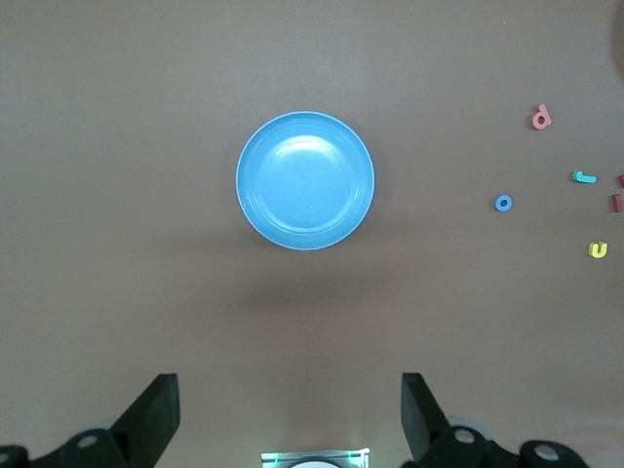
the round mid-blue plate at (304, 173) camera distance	553 mm.
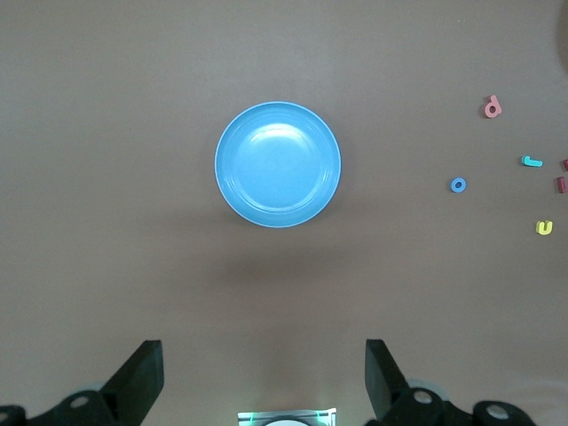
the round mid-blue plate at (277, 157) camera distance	553 mm.
